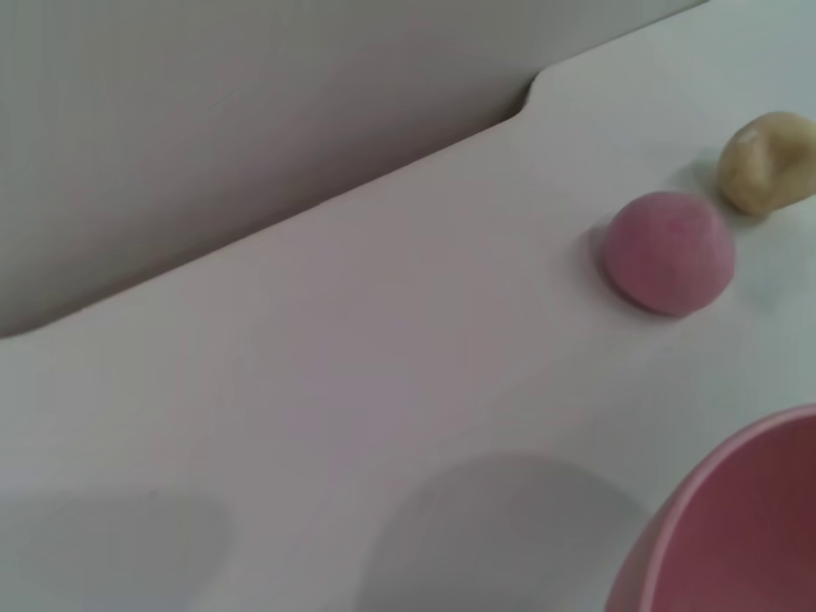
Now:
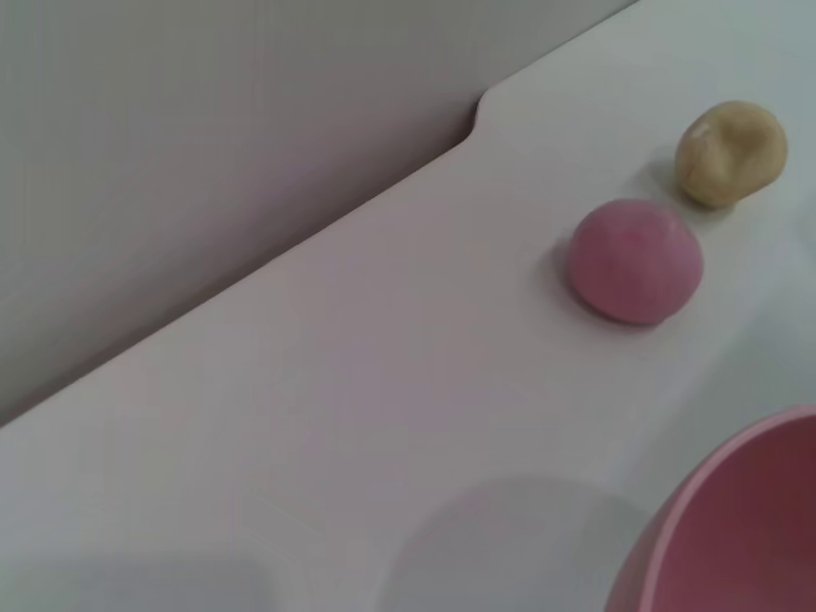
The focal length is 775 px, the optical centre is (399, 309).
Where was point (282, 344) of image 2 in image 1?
[322, 289]
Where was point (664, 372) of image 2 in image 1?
[685, 364]
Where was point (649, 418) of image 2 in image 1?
[665, 405]
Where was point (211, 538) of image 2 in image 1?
[240, 460]
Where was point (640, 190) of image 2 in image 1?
[681, 188]
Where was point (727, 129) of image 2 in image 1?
[773, 139]
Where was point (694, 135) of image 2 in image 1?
[741, 140]
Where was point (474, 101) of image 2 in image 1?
[529, 79]
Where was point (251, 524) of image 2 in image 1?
[279, 452]
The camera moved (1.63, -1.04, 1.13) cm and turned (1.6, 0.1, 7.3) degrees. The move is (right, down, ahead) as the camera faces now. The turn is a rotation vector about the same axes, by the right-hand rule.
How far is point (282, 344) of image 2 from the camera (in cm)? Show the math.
Match in image 1: (322, 289)
Lens distortion: small
Without the rotation = (322, 289) rotated by (-1.6, -0.1, -7.3) degrees = (320, 321)
Shift in x = 320 − 282 = 38 px
Pixels from centre = 320 − 399 = -79 px
Depth = (focal length × move right − pixels from centre × move ahead) / shift = (775 × 1.63 − (-79) × 1.13) / 38 = (1263.25 − (-89.27)) / 38 = 1352.52 / 38 = 35.6 cm
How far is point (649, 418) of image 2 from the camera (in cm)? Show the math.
Match in image 1: (665, 405)
Lens distortion: small
Without the rotation = (665, 405) rotated by (-1.6, -0.1, -7.3) degrees = (676, 392)
Shift in x = 676 − 649 = 27 px
Pixels from centre = 676 − 399 = 277 px
Depth = (focal length × move right − pixels from centre × move ahead) / shift = (775 × 1.63 − 277 × 1.13) / 27 = (1263.25 − 313.01) / 27 = 950.24 / 27 = 35.2 cm
